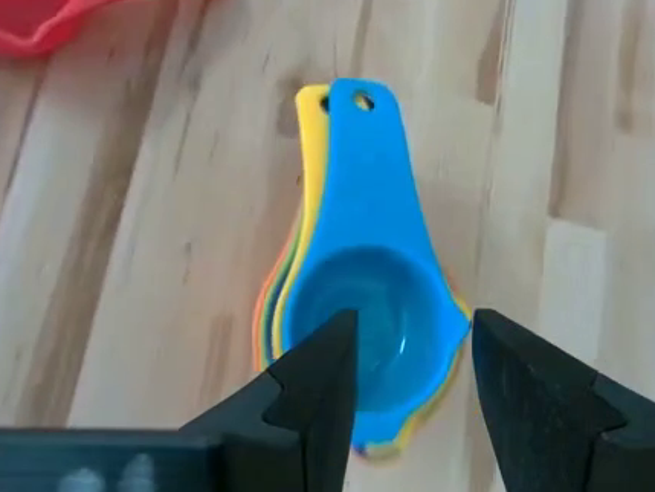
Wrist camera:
Q1. To get the tool pointing straight at the separate red cup, which way do I go and by how much? Use inches. Answer in JSON. Count right and up as positive.
A1. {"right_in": -6.5, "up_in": 3.1}

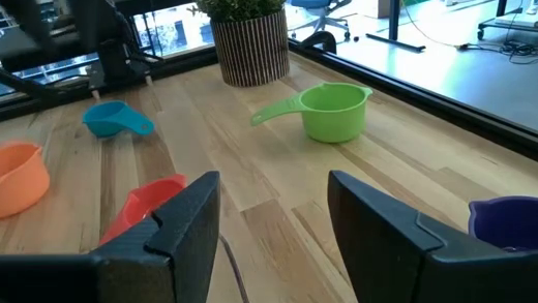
Q2. To get the tool pointing straight at the separate red cup @ x=149, y=197, which way do I go and by how much? Use inches. Answer in JSON. Count right and up as positive.
A2. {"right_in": -4.1, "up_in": -4.8}

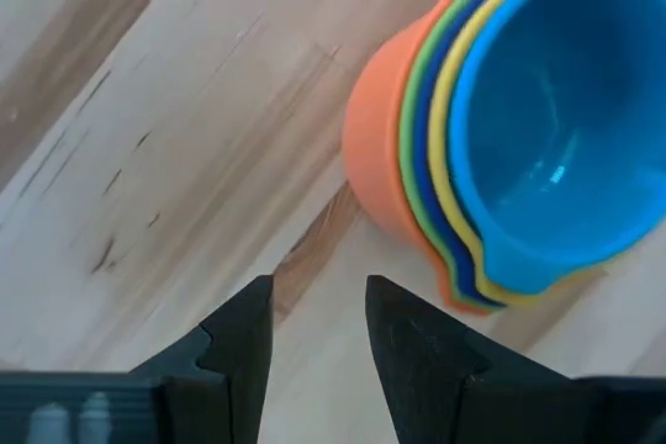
Q3. To get the tool pointing straight at the blue cup, which way do I go and by how much? Use inches. Answer in JSON. Positive means right and up.
A3. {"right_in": 2.7, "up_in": 1.8}

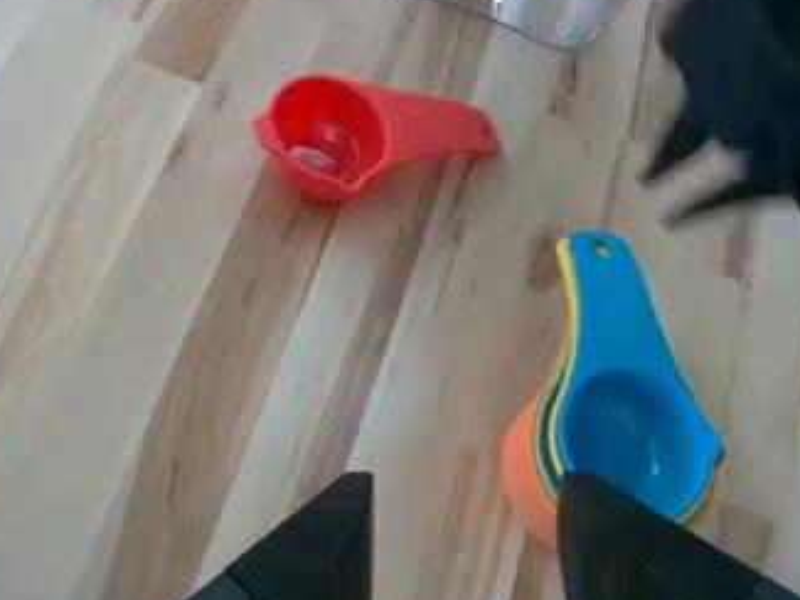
Q4. To get the tool pointing straight at the separate red cup, which way do I go and by how much? Use inches. Answer in JSON. Count right and up as positive.
A4. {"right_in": -1.7, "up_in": 1.3}

